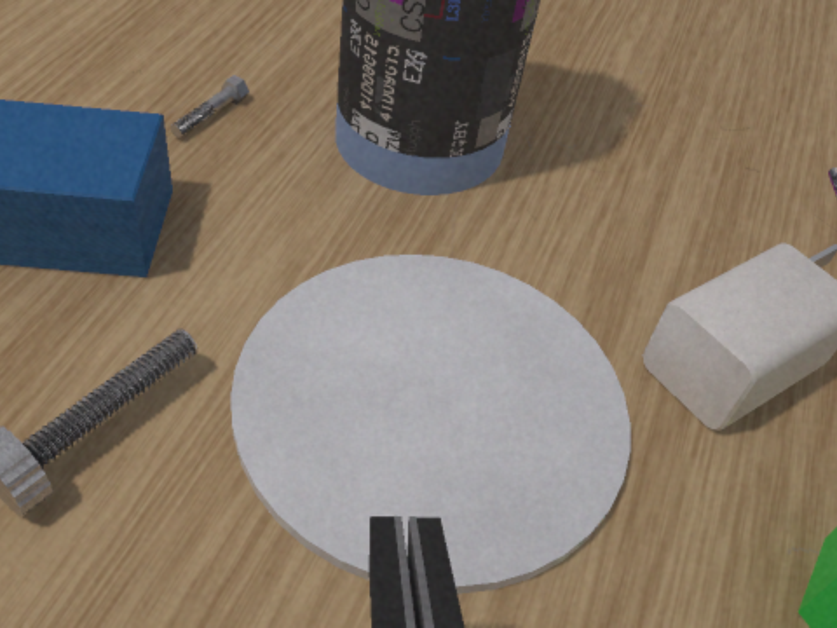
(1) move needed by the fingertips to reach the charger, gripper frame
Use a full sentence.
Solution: The displacement from the fingertips to the charger in the end-effector frame is 88 mm right, 15 mm up and 73 mm forward.
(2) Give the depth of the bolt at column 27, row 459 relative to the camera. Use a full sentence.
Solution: Seen from the camera, the bolt at column 27, row 459 lies at a depth of 184 mm.
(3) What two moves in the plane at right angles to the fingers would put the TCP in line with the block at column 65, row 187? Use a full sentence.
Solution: To line the gripper up with the block at column 65, row 187, it should move 81 mm left and 48 mm up.
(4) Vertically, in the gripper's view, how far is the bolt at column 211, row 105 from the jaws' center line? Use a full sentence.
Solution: In the tool frame, the up-or-down offset from the tool line to the bolt at column 211, row 105 is 69 mm up.
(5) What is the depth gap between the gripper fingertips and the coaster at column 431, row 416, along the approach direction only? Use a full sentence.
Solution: The forward offset of the coaster from the gripper's fingertips along the tool axis is 75 mm.
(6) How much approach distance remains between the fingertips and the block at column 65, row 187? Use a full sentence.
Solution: Looking down the gripper's axis, the fingertips are behind the block at column 65, row 187 by 97 mm.
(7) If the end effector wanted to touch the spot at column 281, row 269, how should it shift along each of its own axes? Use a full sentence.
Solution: To touch the spot at column 281, row 269, the robot must shift its gripper 28 mm left, 23 mm up and 118 mm forward.
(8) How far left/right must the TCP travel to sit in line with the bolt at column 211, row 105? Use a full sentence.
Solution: Relative to the jaws, the side-to-side position of the bolt at column 211, row 105 is 54 mm left.
